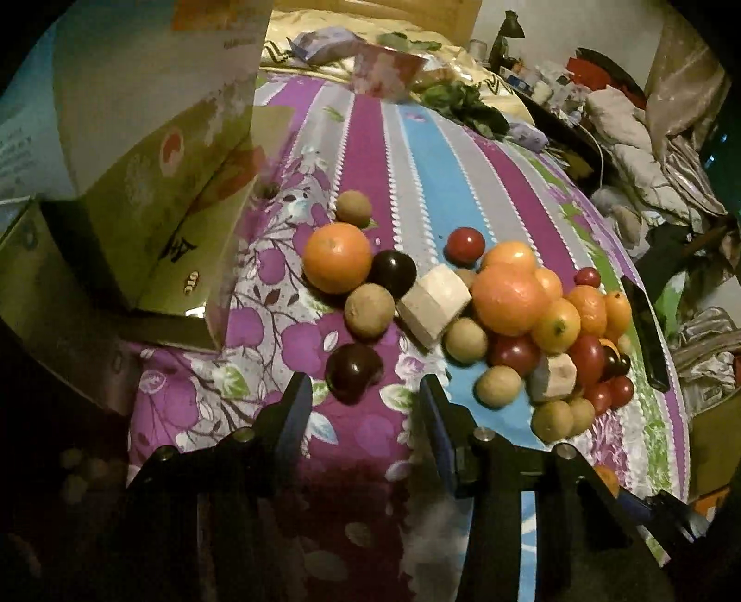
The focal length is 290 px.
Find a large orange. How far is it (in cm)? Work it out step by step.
Position in the image: (337, 257)
Edge pixels: (321, 291), (354, 225)
Apparent span = √((354 − 321)² + (291 − 225)²) = 74 px
Actual span ≈ 3.6 cm
Depth = focal length × actual span / apparent span = 290 × 3.6 / 74 = 14.1 cm
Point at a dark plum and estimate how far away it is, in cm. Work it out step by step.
Position in the image: (354, 371)
Edge pixels: (330, 391), (373, 348)
Apparent span = √((373 − 330)² + (391 − 348)²) = 61 px
Actual span ≈ 2.6 cm
Depth = focal length × actual span / apparent span = 290 × 2.6 / 61 = 12.4 cm
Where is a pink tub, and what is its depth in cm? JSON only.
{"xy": [387, 74], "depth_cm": 34.2}
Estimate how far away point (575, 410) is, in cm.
13.3
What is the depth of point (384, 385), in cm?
13.3
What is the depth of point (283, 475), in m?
0.074
